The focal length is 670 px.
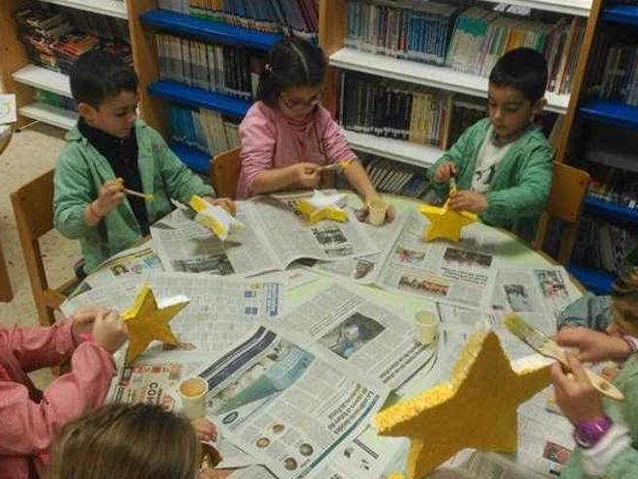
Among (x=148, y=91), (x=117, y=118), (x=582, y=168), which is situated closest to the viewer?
(x=117, y=118)

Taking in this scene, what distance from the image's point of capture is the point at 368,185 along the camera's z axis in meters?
2.08

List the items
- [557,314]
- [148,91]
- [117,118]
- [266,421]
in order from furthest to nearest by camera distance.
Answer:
[148,91]
[117,118]
[557,314]
[266,421]

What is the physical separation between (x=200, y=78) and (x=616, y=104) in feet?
6.19

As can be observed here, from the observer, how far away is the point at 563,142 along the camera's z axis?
8.05 feet

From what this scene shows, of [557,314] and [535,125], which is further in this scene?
[535,125]

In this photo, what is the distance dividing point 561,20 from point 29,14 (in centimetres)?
283

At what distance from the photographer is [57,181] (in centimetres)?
187

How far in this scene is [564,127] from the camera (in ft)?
7.98

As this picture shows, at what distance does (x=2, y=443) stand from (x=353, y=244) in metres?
0.99

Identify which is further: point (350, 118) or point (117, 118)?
point (350, 118)

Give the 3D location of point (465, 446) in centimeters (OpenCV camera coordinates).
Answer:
(26, 37, 120)

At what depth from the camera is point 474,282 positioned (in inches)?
66.9

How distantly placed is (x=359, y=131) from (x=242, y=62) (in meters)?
0.66

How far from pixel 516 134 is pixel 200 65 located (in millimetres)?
1731

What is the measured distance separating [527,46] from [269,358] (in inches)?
67.4

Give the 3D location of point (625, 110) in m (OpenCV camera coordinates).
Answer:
(1.10, -0.46, 2.41)

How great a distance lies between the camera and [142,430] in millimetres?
926

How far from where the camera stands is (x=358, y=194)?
209cm

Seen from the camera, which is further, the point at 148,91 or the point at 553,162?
the point at 148,91

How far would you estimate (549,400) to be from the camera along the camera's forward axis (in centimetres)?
136

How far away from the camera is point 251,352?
1.43m

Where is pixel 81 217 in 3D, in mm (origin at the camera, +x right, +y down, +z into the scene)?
(-644, -60, 1826)
